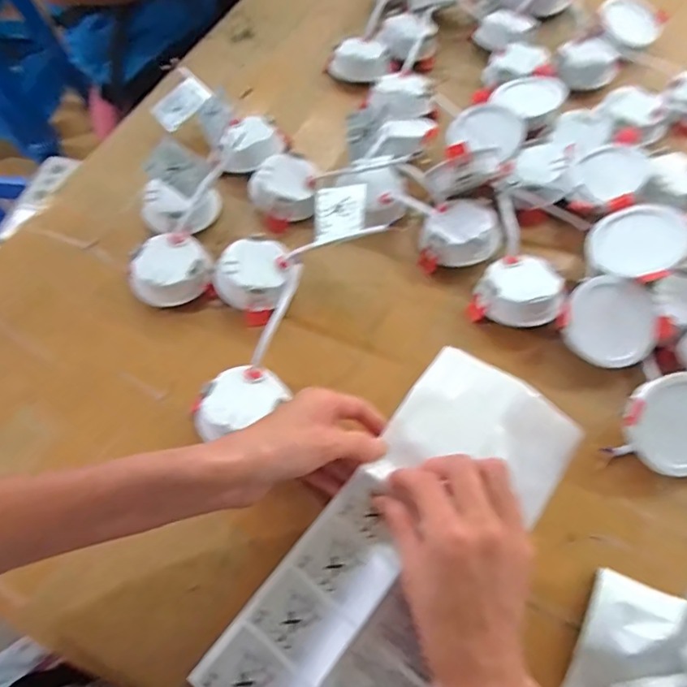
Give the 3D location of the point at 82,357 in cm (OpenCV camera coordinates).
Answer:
(-23.2, 1.3, 45.1)

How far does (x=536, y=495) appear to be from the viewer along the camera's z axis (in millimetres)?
370

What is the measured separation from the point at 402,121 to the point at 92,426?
39.3cm

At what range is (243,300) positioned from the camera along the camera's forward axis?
44.4cm

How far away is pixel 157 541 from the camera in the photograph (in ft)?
1.204

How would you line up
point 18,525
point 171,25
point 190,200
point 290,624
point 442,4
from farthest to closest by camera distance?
point 171,25, point 442,4, point 190,200, point 290,624, point 18,525

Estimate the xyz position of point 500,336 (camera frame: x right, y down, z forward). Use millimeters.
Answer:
(136, -6, 438)

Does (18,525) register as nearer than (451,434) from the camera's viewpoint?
Yes

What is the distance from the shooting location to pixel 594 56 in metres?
0.569

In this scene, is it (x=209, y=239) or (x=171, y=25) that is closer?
(x=209, y=239)

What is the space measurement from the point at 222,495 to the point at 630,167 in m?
0.456

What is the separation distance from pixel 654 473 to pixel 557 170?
28.0 cm

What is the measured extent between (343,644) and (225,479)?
0.422ft

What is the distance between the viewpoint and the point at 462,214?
1.537ft

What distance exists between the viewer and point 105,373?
0.443 m

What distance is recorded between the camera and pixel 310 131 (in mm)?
576

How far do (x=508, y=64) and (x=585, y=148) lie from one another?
148 mm

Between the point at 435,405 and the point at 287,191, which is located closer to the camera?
the point at 435,405

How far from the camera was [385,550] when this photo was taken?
1.118ft

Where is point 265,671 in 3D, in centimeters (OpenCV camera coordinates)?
(-4.8, 20.2, 31.1)

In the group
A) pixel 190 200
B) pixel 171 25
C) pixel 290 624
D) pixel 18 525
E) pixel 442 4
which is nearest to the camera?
pixel 18 525

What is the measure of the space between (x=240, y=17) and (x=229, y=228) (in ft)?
1.177

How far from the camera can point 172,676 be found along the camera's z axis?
32.8cm
